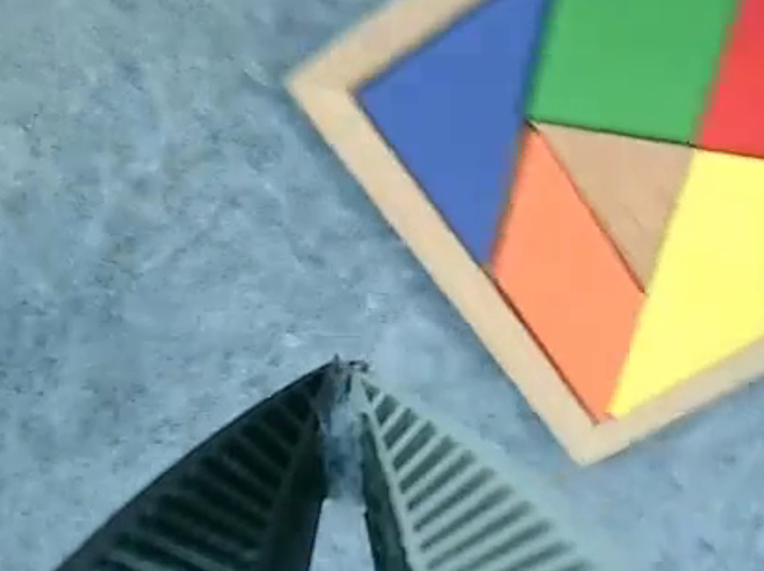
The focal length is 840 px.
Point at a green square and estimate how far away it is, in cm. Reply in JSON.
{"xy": [637, 21], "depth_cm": 16.3}
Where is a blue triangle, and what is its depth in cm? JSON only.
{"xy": [447, 105], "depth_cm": 17.4}
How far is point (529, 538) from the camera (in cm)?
9.1
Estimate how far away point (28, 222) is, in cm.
19.7
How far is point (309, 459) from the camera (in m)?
0.113
